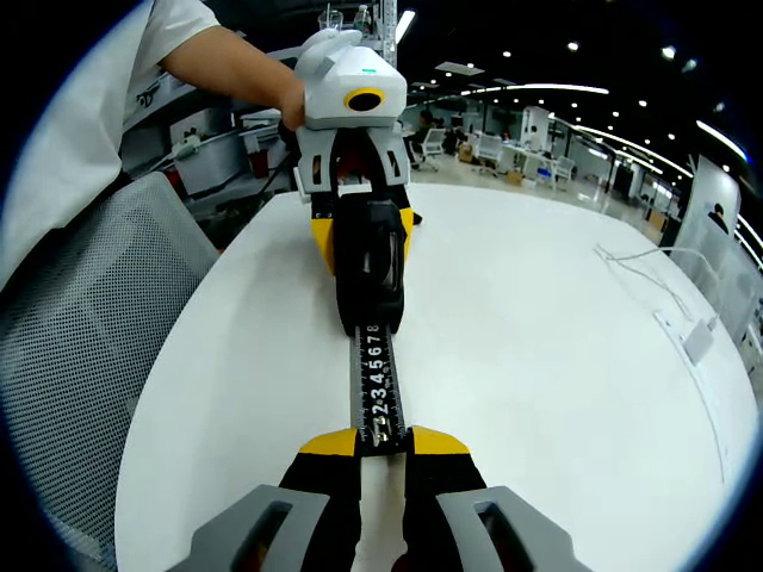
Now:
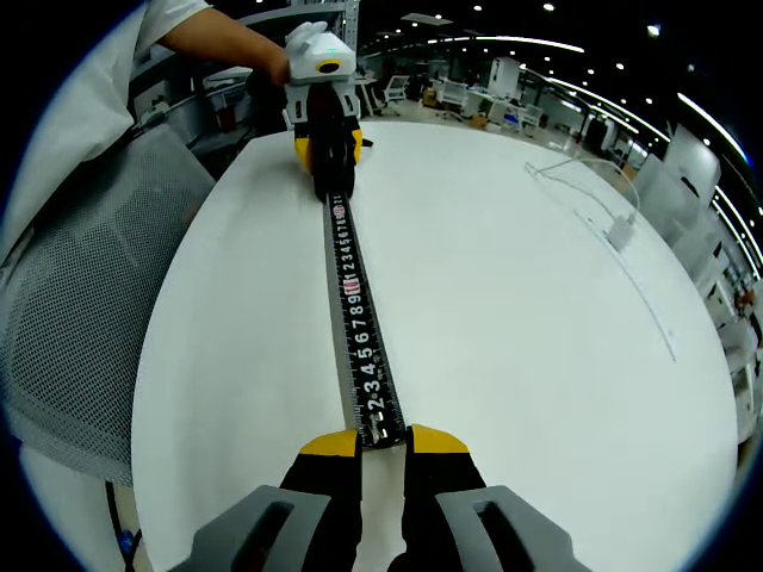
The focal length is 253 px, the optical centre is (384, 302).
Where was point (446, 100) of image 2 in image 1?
[482, 155]
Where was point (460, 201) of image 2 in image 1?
[544, 336]
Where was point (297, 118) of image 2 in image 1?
[314, 184]
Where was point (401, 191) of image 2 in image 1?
[462, 318]
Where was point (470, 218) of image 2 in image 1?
[558, 371]
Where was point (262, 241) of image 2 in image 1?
[246, 402]
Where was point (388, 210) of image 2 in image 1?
[443, 363]
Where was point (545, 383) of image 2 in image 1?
out of view
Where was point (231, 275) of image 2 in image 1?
[204, 452]
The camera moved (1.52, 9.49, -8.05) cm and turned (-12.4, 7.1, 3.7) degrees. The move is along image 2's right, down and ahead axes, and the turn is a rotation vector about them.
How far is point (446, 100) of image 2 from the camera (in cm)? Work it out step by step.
In image 1: (482, 155)
Lens distortion: too large to triangulate
Depth by eye ≈ 292.7 cm
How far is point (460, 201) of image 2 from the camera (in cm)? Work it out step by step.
In image 1: (544, 336)
Lens distortion: too large to triangulate
Depth by eye ≈ 26.0 cm
